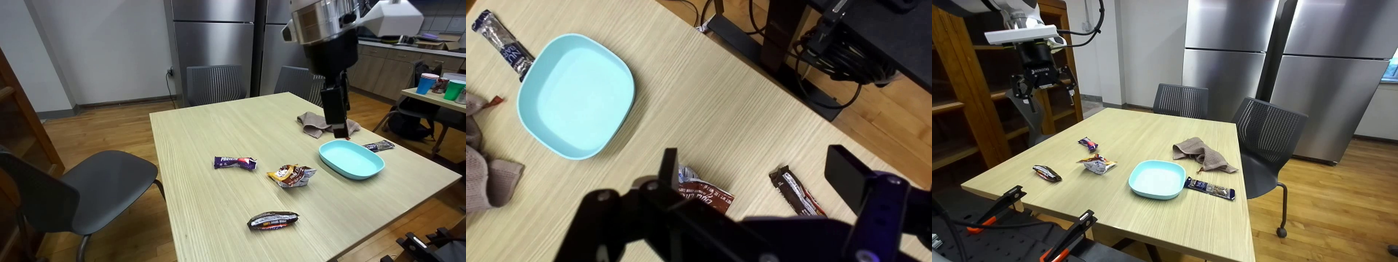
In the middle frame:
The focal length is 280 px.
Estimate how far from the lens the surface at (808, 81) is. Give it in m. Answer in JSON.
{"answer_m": 1.040}
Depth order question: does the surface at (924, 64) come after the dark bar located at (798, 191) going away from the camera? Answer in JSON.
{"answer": false}
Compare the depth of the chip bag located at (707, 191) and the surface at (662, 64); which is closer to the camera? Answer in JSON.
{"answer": "chip bag located at (707, 191)"}
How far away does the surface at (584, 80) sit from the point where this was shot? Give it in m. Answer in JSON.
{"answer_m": 0.479}
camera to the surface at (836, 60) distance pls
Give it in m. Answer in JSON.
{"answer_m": 0.436}
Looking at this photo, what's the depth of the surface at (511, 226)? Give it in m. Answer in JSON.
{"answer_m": 0.484}
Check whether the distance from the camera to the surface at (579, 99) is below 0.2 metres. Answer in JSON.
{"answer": false}
